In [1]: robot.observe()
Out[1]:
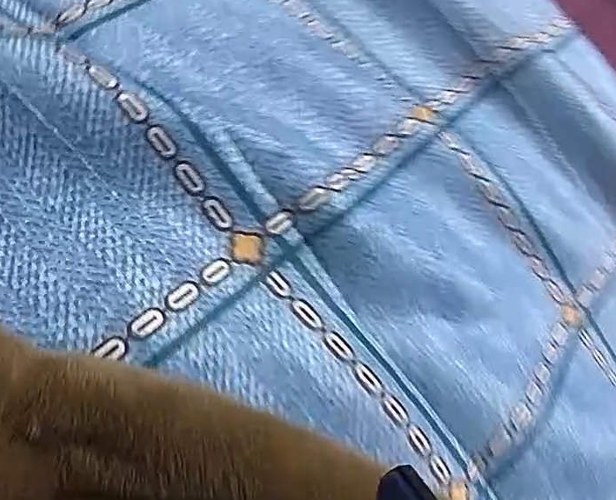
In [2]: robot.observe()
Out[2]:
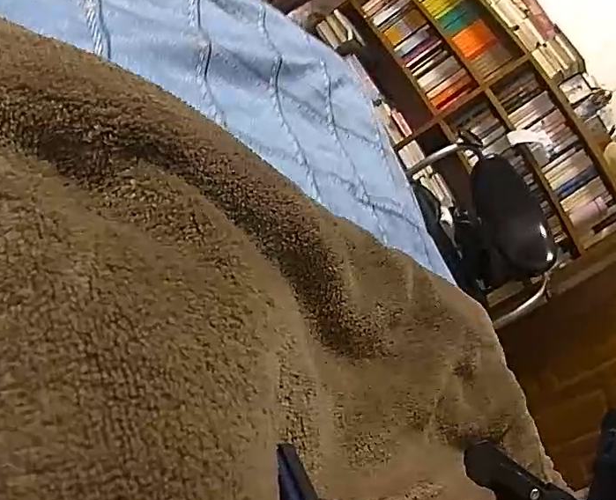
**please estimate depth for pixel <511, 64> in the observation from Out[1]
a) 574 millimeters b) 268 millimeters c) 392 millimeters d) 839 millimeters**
b) 268 millimeters

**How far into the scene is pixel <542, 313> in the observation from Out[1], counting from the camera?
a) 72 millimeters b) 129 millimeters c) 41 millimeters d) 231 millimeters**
d) 231 millimeters

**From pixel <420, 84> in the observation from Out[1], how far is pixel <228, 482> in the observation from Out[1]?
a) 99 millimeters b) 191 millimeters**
b) 191 millimeters

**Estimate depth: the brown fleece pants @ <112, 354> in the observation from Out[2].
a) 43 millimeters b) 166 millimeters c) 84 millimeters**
c) 84 millimeters

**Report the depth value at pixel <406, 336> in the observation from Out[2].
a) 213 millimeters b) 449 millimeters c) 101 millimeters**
a) 213 millimeters

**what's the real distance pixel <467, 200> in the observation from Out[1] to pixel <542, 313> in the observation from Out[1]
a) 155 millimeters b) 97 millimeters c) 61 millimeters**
c) 61 millimeters

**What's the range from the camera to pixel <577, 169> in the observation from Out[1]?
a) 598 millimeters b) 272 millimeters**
b) 272 millimeters

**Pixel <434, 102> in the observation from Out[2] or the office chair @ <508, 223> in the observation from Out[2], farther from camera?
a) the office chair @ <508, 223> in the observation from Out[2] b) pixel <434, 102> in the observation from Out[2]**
b) pixel <434, 102> in the observation from Out[2]

